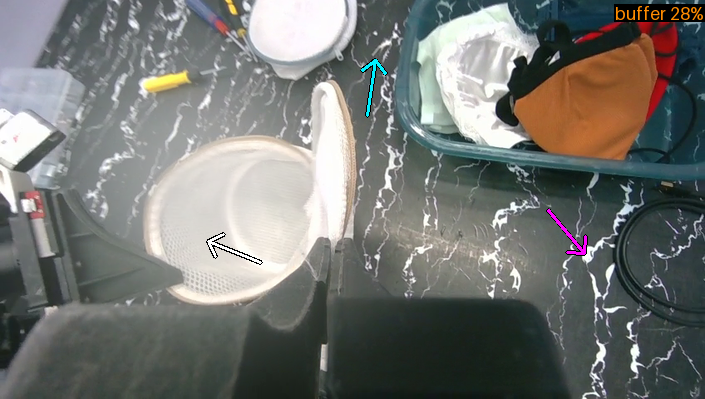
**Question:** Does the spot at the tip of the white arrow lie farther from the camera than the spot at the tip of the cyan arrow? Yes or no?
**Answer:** no

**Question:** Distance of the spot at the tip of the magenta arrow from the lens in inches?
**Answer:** 16.7

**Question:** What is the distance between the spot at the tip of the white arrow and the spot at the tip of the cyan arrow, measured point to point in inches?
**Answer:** 14.3

